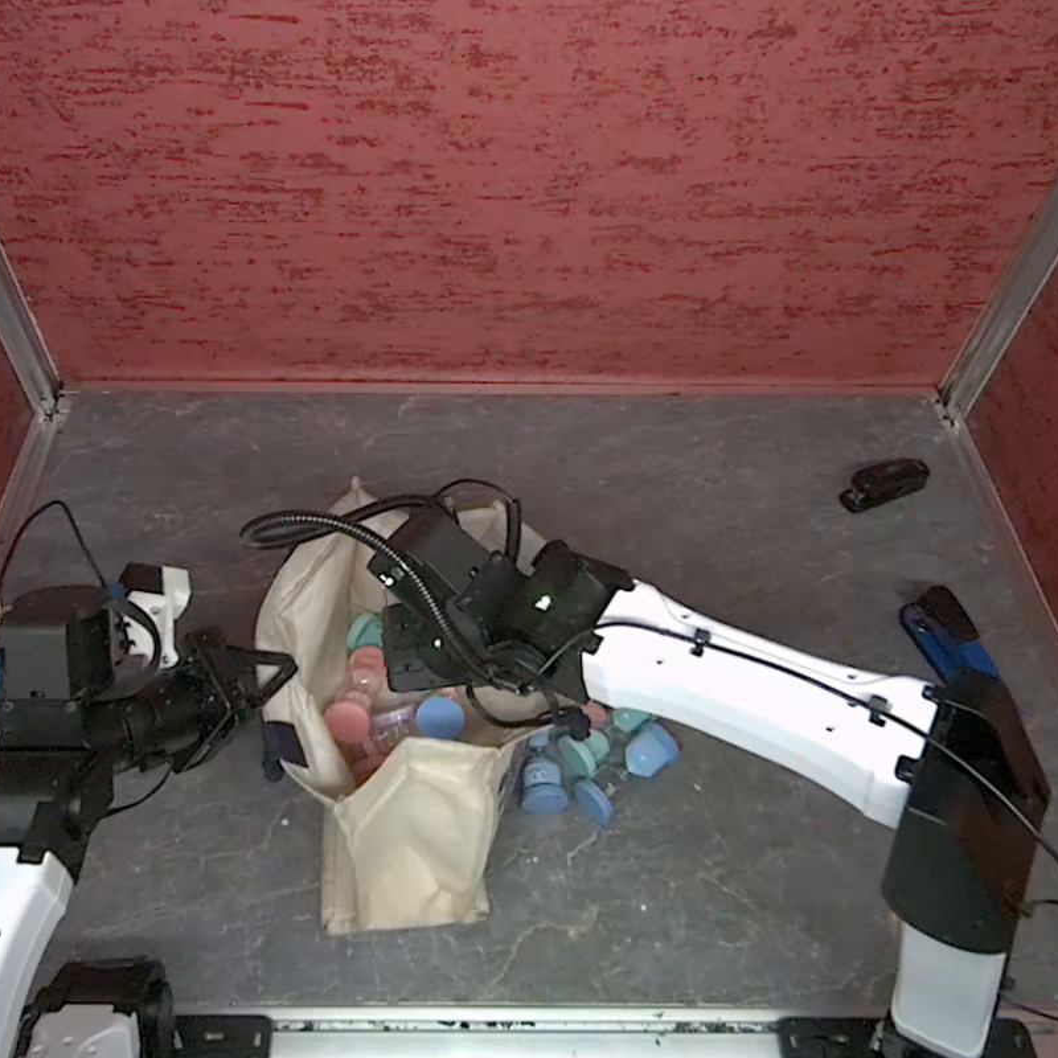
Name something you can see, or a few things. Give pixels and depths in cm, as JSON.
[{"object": "small black device", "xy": [874, 484], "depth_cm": 110.0}]
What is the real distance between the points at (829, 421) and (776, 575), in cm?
26.5
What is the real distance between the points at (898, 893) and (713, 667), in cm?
14.5
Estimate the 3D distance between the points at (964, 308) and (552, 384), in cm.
51.2
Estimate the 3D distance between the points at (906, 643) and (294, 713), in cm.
65.7
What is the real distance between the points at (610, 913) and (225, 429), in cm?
71.0
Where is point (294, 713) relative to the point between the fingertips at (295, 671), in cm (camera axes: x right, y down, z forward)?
0.2, 2.9, -1.6
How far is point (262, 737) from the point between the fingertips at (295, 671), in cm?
6.4
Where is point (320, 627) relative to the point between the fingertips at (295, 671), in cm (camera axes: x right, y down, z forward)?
0.8, -2.2, 8.1
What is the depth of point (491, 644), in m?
0.592
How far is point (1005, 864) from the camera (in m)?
0.468
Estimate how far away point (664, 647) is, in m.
0.537
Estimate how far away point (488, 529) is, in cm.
83.7
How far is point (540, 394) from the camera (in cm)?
123.7
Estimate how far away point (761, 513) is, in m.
1.117
